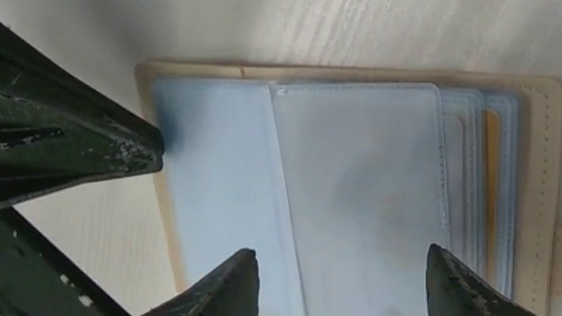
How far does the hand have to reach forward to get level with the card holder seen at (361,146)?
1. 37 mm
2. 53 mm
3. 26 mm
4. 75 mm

1. 37 mm

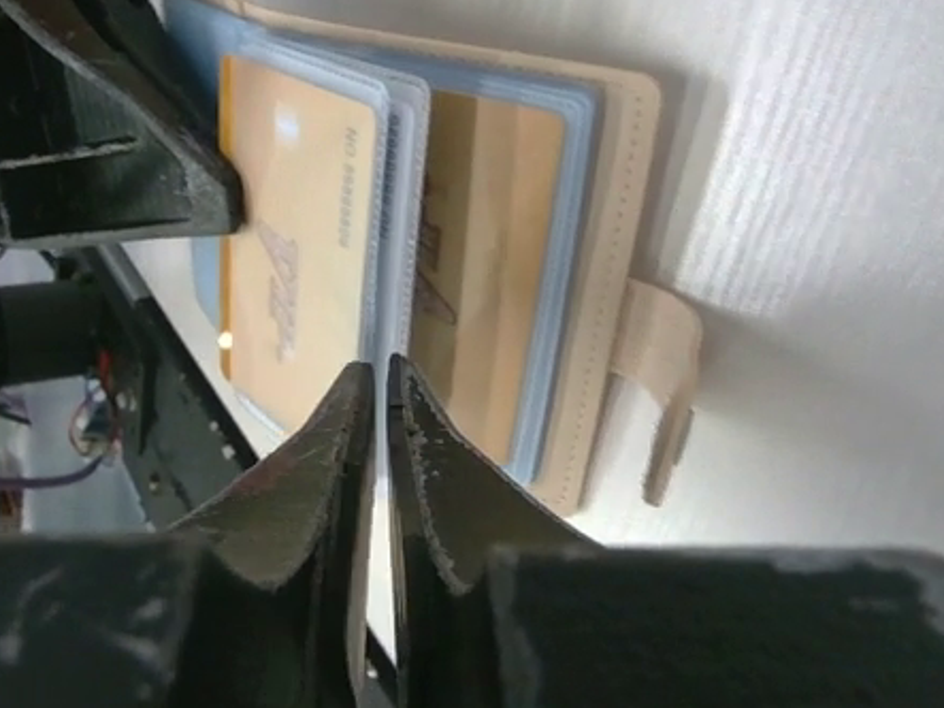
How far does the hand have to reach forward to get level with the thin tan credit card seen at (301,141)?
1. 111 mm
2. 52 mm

2. 52 mm

